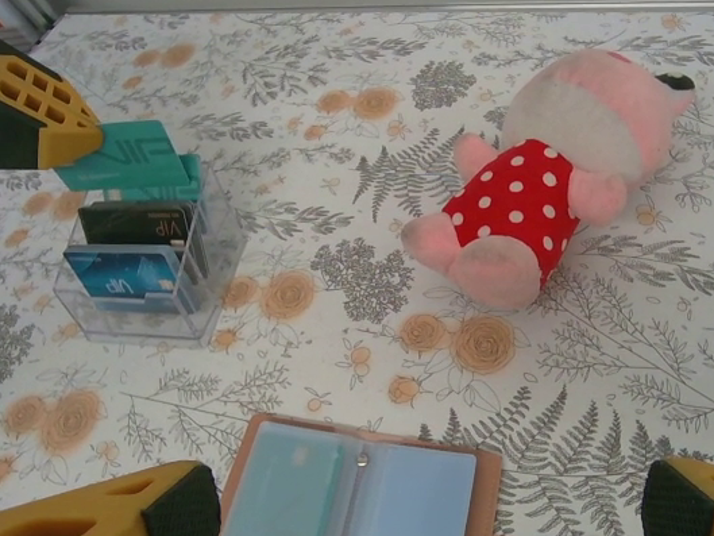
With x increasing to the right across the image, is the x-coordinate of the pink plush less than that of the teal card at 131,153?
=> no
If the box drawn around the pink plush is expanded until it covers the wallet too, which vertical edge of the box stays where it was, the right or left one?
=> right
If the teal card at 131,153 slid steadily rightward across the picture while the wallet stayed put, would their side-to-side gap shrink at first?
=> yes
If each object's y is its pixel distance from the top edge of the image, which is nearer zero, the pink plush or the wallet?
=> the pink plush
